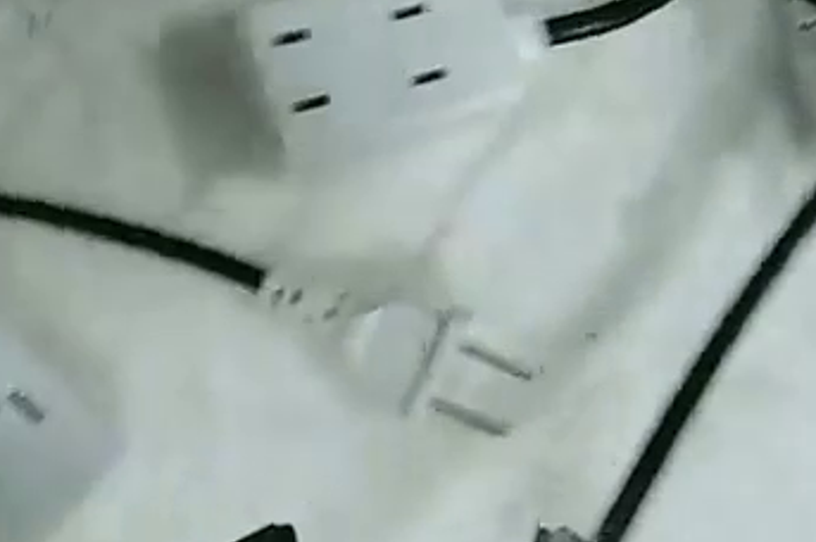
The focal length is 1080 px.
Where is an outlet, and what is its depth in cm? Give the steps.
Location: (374, 65)
Edges: (263, 94), (518, 18)
Size in the image = sqrt((518 - 263)^2 + (94 - 18)^2) = 266 px
True size ≈ 4.9 cm
Distance from the camera = focal length * true size / size in the image = 1080 * 4.9 / 266 = 19.9 cm
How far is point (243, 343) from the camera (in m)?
0.213
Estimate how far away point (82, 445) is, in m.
0.210
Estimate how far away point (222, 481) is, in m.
0.213
